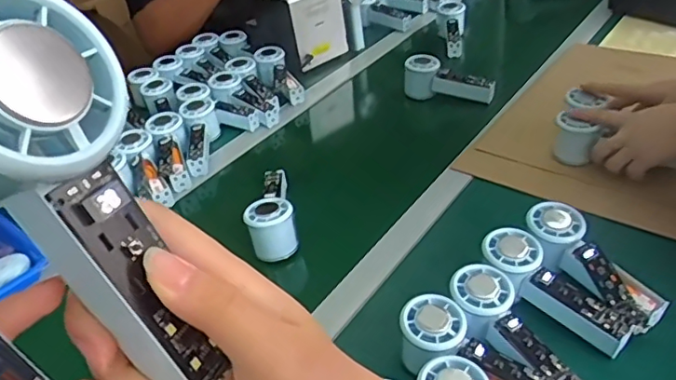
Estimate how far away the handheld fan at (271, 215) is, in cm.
70.3
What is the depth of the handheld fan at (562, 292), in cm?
53.5
